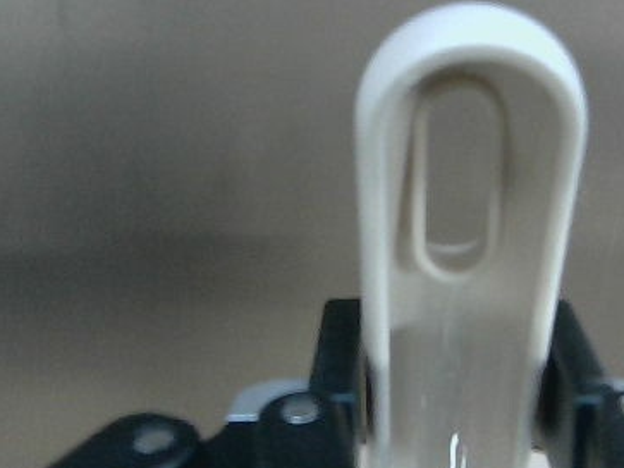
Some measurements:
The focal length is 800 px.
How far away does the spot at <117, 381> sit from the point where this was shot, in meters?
0.234 meters.

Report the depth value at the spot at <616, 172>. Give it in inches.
8.2 inches.

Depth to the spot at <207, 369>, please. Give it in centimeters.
23.1 centimeters.

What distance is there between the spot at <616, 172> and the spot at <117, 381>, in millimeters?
150 millimeters.

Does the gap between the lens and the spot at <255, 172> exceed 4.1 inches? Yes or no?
Yes.

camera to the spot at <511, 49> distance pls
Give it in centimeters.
10.8 centimeters.

